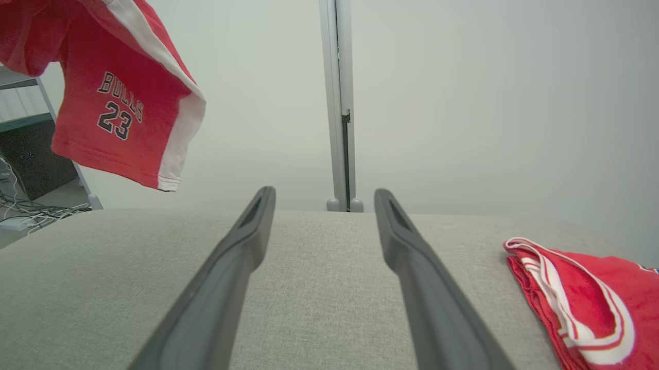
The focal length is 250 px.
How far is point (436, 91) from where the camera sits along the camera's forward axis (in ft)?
1.891

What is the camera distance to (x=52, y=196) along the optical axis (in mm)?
1594

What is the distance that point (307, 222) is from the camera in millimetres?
430

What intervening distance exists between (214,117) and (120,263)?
0.475 metres

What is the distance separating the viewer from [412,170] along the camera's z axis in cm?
66.8

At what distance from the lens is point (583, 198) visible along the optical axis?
59.9 centimetres

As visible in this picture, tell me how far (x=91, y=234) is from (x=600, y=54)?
105.7cm

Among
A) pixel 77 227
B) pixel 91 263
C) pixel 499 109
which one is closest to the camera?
pixel 91 263

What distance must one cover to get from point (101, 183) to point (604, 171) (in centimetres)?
155.5

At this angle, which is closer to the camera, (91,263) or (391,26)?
(91,263)

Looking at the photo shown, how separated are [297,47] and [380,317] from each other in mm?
590

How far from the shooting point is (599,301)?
0.223m

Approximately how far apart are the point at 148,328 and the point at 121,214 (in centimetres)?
38.5

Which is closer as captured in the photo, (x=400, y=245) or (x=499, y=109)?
(x=400, y=245)

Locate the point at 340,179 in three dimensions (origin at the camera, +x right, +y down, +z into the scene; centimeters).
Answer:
(3.6, -0.9, 72.1)

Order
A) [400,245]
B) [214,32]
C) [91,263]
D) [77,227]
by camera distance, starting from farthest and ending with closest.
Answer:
[214,32]
[77,227]
[91,263]
[400,245]

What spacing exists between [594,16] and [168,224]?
2.996 ft

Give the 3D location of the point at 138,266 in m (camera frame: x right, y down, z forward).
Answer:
(-0.264, 0.118, 0.340)

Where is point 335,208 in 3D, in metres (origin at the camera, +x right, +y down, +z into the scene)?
(0.023, 0.079, 0.752)

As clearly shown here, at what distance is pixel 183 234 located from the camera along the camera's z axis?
1.361 feet

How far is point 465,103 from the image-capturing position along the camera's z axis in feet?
1.882

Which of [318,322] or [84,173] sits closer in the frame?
[318,322]

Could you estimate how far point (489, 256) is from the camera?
315 millimetres
